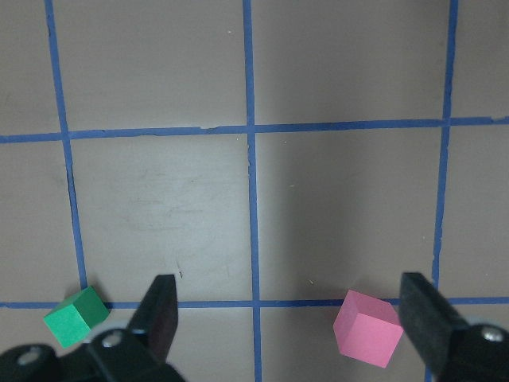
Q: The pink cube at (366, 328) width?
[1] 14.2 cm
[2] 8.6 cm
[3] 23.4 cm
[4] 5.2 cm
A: [2]
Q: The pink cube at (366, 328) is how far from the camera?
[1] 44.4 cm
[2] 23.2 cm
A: [1]
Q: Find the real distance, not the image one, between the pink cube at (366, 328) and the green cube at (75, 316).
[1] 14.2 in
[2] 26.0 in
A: [1]
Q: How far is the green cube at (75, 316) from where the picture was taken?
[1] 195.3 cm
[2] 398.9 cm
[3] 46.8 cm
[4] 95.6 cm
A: [3]
